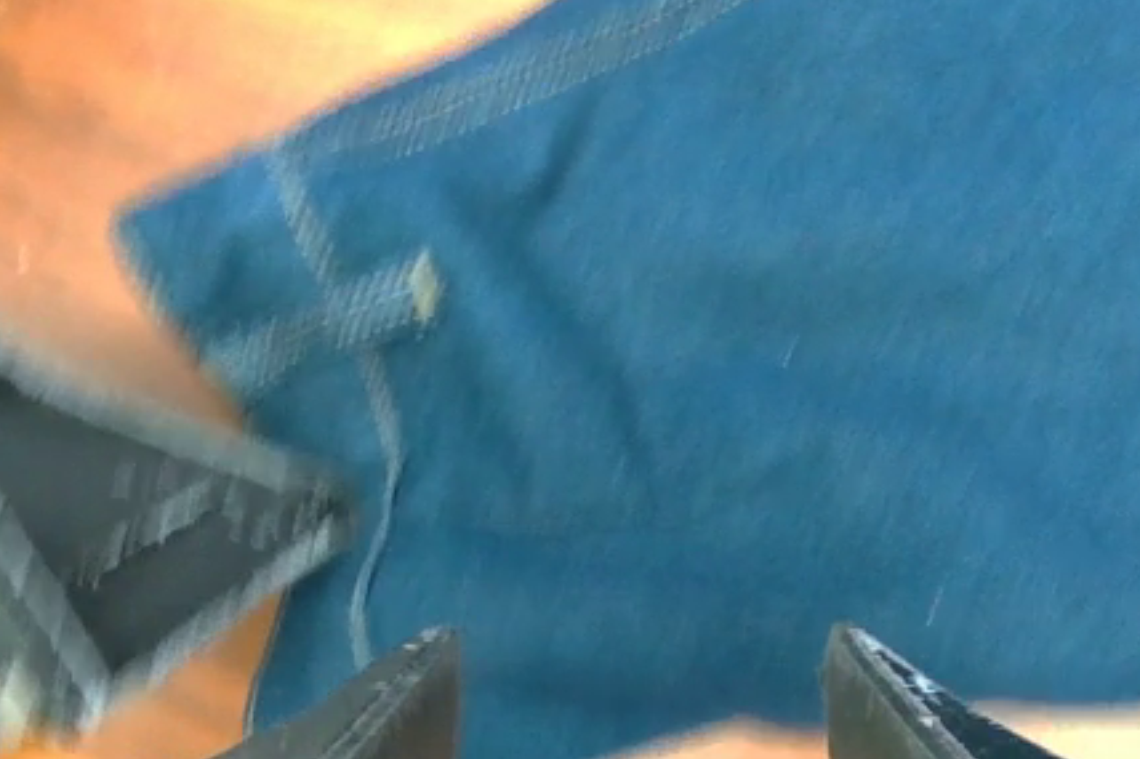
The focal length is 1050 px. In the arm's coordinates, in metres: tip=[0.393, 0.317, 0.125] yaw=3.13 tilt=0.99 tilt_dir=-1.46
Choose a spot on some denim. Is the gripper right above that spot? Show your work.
Denim: at (893, 270)
Going straight down, the gripper lands at: (708, 646)
Gap right in the image ≈ 0.041 m
Gap up in the image ≈ 0.082 m
Image right, in the arm's axes = (cos(yaw), sin(yaw)) = (cos(3.13), sin(3.13)) = (-1.000, 0.012)
Image up, in the arm's axes = (-sin(yaw), cos(yaw)) = (-0.012, -1.000)
Move = gap right × image right + gap up × image up = 0.041 × (-1.000, 0.012) + 0.082 × (-0.012, -1.000) = (-0.042, -0.082) m
Target = tip + move = (0.393, 0.317) + (-0.042, -0.082) = (0.351, 0.235) m
Distance to move = √((-0.042)² + (-0.082)²) = 0.092 m
Lined up (within 0.02 m)? 0.092 ≥ 0.02, so no
